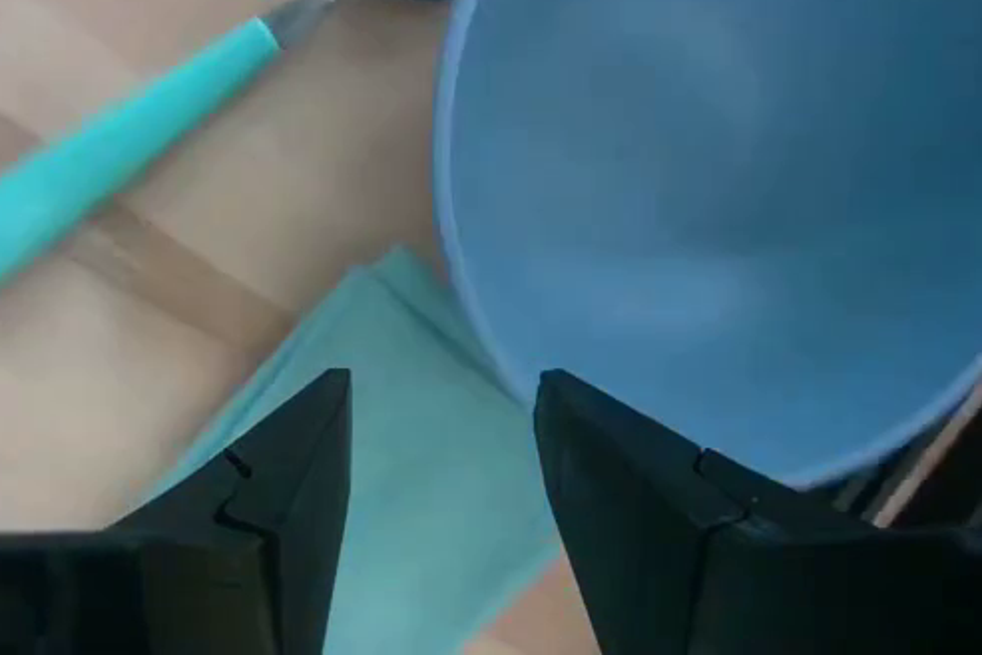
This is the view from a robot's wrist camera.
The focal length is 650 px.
The along-axis distance from the fingertips to the blue bowl at x=720, y=198 works out to eleven centimetres.
Before approaching the blue bowl at x=720, y=198, the arm must first move nine centimetres to the right and one centimetre up.
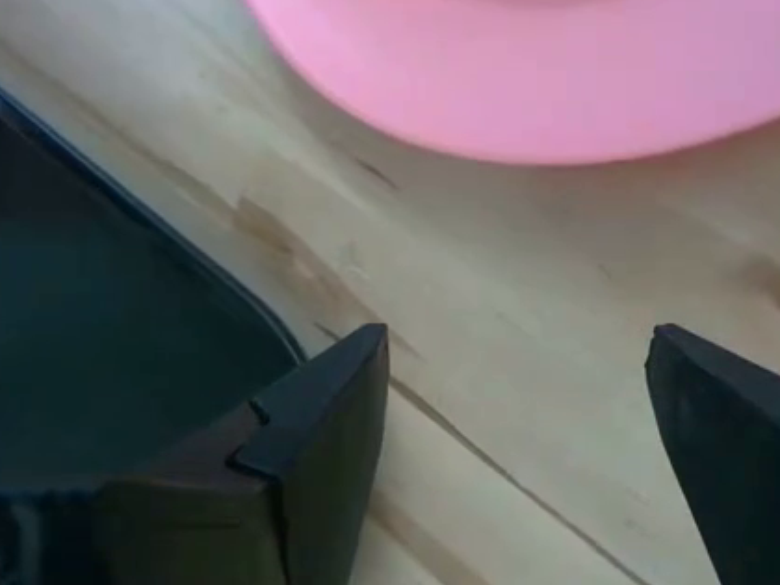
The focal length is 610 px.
The along-axis distance from the fingertips to the pink plate at x=628, y=34 works out to six centimetres.
Before approaching the pink plate at x=628, y=34, the arm must first move three centimetres to the right and five centimetres up.
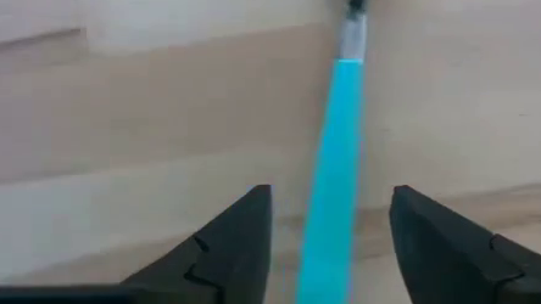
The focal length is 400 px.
The along-axis distance from the fingertips to the spoon at x=334, y=153 works out to four centimetres.
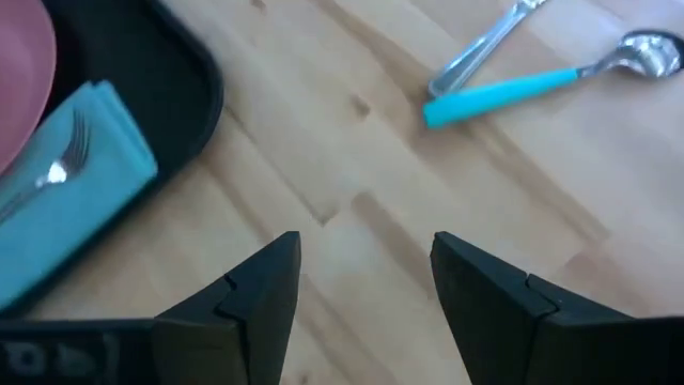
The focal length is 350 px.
The along-axis distance from the fingertips to the knife at x=482, y=48 works out to twenty centimetres.
